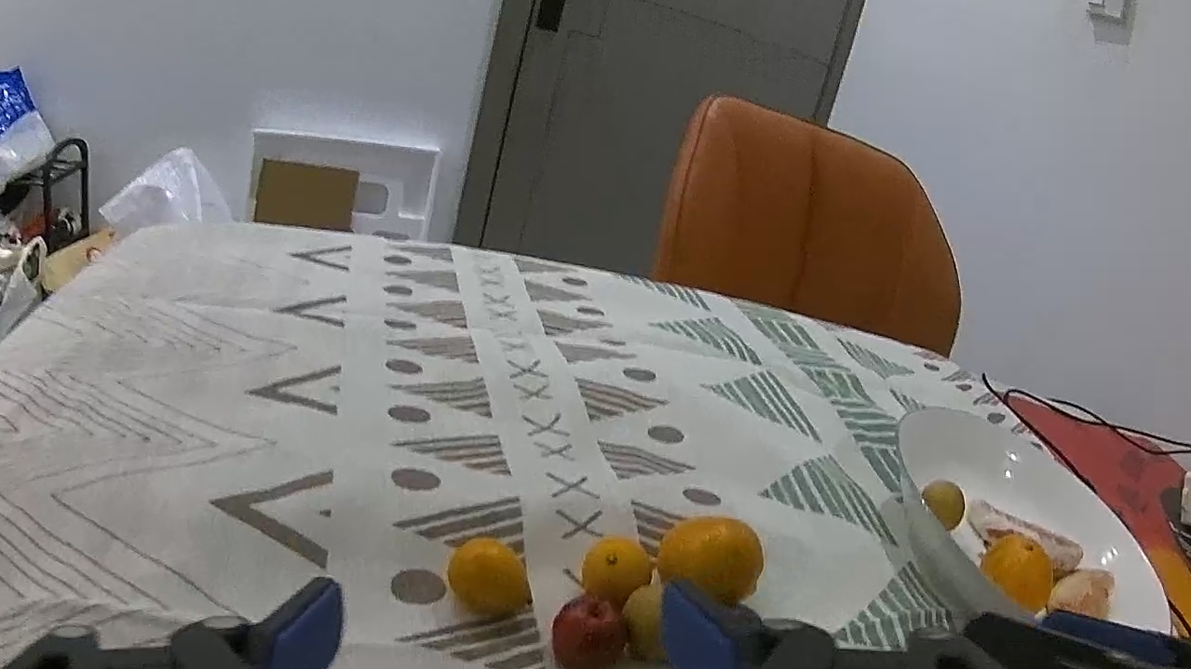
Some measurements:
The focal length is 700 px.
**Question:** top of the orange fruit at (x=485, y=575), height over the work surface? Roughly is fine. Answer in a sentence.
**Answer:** The top of the orange fruit at (x=485, y=575) is 17 mm above the work surface.

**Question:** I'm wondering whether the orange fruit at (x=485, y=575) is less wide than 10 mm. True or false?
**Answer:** false

